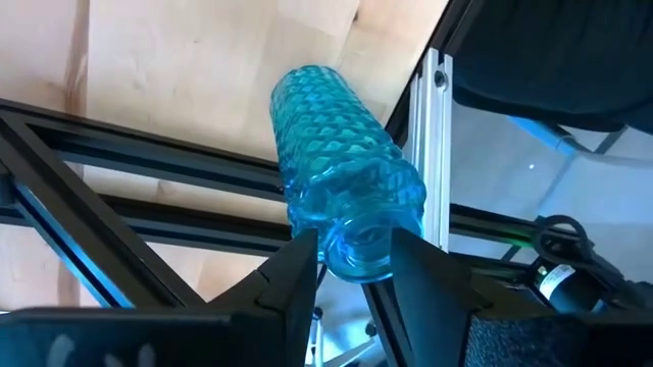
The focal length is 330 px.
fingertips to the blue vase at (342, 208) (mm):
14
